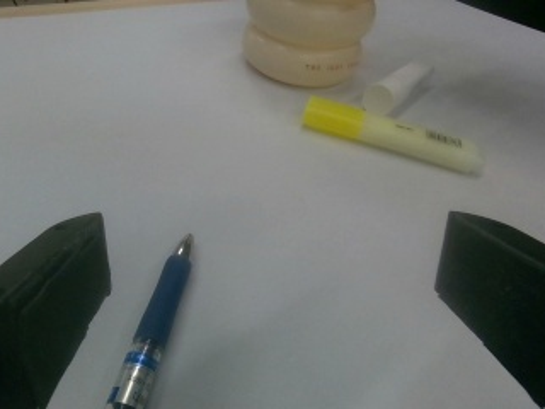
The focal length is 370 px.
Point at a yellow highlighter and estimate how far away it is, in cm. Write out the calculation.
Pixel: (332, 118)
Edge pixels: (304, 110), (483, 161)
Apparent size = √((483 − 304)² + (161 − 110)²) = 186 px
Real size ≈ 11.9 cm
Depth = focal length × real size ÷ apparent size = 370 × 11.9 ÷ 186 = 23.7 cm
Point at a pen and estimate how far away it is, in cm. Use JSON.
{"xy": [130, 391], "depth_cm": 12.1}
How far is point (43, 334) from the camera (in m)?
0.066
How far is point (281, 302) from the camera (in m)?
0.161
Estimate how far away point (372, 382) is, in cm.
14.1
